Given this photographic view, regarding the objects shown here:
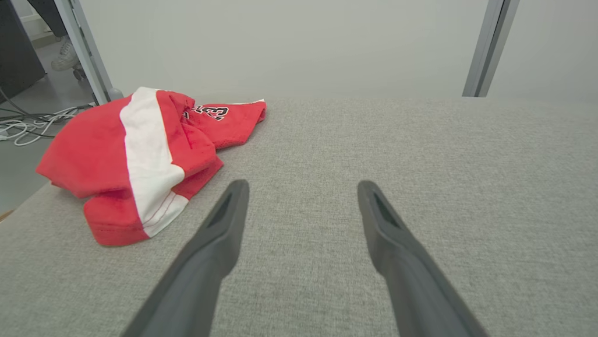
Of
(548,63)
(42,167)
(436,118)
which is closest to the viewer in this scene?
(42,167)

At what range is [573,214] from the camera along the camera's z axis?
0.642 feet

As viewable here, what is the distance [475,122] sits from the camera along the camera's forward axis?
318 millimetres

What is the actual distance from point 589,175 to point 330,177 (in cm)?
22.4

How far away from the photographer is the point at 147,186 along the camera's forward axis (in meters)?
0.208

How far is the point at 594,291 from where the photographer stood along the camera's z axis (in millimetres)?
153

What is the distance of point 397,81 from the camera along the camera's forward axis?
681 mm

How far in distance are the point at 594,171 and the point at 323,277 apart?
260 millimetres

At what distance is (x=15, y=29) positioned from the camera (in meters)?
1.379

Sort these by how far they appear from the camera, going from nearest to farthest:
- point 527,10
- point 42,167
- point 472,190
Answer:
point 472,190
point 42,167
point 527,10

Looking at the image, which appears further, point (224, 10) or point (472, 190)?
point (224, 10)

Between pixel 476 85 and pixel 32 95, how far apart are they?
6.936ft

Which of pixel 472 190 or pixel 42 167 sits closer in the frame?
pixel 472 190

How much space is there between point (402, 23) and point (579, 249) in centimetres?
57.0

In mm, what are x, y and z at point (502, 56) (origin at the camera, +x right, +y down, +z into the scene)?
(457, -252, 613)

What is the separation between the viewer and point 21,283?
197mm

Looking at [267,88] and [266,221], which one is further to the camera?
[267,88]

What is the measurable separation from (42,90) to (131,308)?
203.4cm

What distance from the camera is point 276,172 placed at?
0.855 feet

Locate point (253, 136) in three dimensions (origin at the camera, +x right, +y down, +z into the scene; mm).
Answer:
(-50, -35, 319)

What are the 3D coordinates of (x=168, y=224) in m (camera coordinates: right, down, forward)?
(-0.101, 0.044, 0.224)

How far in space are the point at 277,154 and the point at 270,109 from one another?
4.55 inches

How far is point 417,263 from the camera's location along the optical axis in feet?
0.227
